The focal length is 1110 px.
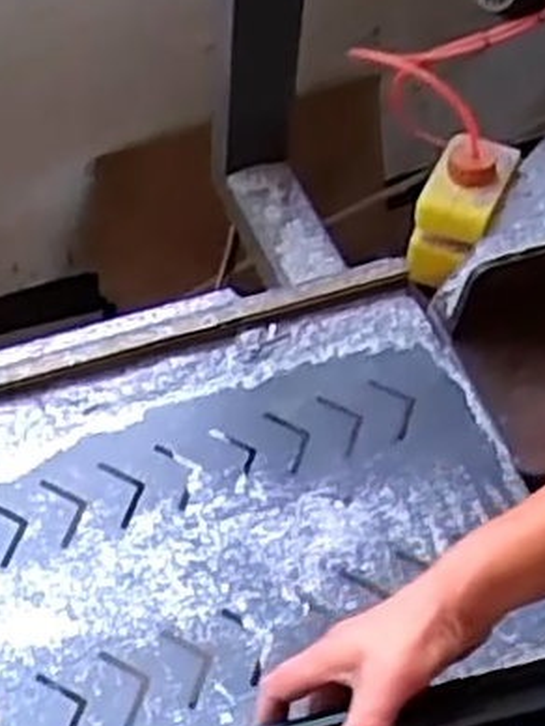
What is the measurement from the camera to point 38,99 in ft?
4.049

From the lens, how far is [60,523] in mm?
770

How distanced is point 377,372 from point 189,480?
174 millimetres

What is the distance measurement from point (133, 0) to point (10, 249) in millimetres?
337

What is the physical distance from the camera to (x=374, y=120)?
1447 millimetres

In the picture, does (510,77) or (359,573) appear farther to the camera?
(510,77)

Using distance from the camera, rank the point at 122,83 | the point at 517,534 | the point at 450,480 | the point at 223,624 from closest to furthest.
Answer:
the point at 517,534 → the point at 223,624 → the point at 450,480 → the point at 122,83

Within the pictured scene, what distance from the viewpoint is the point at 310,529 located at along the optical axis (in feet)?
2.543

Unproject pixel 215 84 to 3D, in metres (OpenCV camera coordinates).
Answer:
(-0.066, -0.315, 1.312)

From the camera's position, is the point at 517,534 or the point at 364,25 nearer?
the point at 517,534

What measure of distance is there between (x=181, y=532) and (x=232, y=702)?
12.9 centimetres

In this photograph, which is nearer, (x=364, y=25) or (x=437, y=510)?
(x=437, y=510)

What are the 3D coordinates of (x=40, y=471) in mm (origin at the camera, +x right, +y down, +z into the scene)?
(-168, 79, 795)

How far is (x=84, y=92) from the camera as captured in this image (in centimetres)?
125.2

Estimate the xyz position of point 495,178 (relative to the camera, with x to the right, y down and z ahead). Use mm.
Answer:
(182, -149, 936)

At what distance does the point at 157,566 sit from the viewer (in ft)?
2.465

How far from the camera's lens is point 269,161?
101.9 cm

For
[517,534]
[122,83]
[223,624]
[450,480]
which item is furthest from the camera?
[122,83]

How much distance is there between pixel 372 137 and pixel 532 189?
20.93 inches

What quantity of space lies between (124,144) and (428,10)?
383 millimetres

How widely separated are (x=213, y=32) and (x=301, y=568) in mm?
724

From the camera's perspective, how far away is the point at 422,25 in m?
1.361

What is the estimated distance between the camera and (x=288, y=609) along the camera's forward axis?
0.736 m
